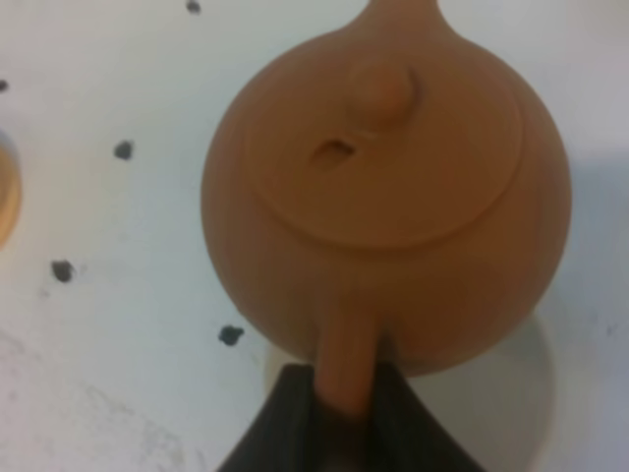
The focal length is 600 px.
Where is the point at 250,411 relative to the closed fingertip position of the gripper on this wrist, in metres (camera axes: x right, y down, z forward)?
(-0.029, 0.039, 0.120)

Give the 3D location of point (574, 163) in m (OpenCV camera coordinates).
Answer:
(0.109, -0.031, 0.255)

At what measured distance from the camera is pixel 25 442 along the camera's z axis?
246mm

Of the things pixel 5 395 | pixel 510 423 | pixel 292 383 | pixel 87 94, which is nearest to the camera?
pixel 292 383

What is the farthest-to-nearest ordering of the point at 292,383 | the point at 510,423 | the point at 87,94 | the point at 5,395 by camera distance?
the point at 87,94 > the point at 5,395 > the point at 510,423 > the point at 292,383

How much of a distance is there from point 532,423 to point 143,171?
0.195 meters

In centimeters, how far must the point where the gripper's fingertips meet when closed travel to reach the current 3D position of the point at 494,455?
13.0

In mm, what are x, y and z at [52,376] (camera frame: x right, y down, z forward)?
(-111, 58, 253)

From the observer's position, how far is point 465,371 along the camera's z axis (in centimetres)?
23.4

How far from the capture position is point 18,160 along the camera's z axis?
0.286 meters

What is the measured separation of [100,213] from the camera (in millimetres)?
273

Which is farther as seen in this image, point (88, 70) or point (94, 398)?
point (88, 70)

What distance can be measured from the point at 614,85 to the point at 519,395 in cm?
14.2

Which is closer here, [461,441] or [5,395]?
[461,441]

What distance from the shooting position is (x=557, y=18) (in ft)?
0.911

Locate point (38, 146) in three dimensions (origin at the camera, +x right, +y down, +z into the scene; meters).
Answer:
(-0.132, -0.043, 0.287)

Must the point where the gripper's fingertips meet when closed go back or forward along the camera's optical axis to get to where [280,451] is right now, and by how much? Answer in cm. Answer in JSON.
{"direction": "back", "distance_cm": 3.6}

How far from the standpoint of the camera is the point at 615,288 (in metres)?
0.238

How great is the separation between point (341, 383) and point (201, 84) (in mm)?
218

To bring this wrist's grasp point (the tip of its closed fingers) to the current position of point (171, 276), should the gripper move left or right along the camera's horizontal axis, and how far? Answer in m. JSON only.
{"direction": "left", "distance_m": 0.066}

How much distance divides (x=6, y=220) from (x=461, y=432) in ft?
0.710

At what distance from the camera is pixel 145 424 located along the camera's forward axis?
0.243 metres

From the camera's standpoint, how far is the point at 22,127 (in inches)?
11.45

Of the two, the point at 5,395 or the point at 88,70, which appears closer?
the point at 5,395

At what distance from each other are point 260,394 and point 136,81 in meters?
0.161

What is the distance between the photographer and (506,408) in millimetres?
227

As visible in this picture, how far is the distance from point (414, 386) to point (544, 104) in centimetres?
13.5
